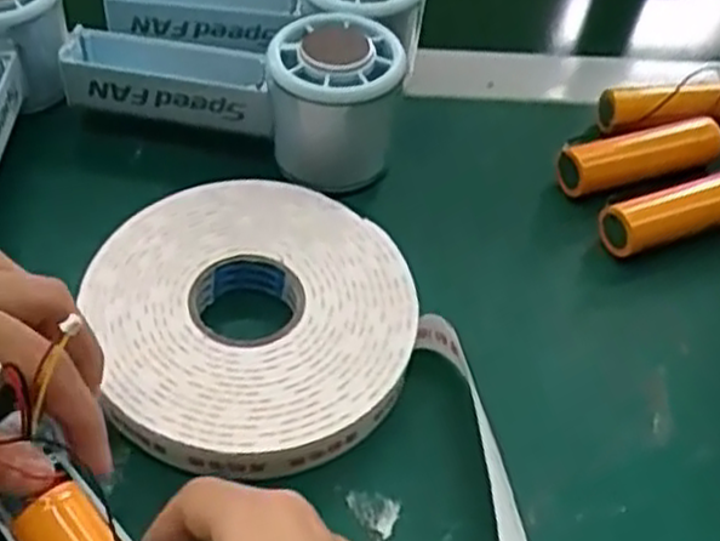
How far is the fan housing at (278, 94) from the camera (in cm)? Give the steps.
Endpoints: (75, 28), (394, 139)
Physical size ≈ 15.1 cm
Size in pixels = √((394 − 75)² + (139 − 28)²) = 338 px
Focal length ≈ 880 px
Depth = focal length × physical size / size in pixels = 880 × 15.1 / 338 = 39.3 cm
